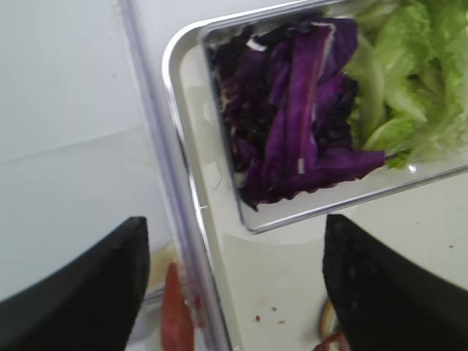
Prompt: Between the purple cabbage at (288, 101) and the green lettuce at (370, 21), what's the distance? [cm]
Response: approximately 8.9 cm

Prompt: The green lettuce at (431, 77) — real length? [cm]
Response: approximately 2.0 cm

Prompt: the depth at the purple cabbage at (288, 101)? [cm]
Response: approximately 23.8 cm

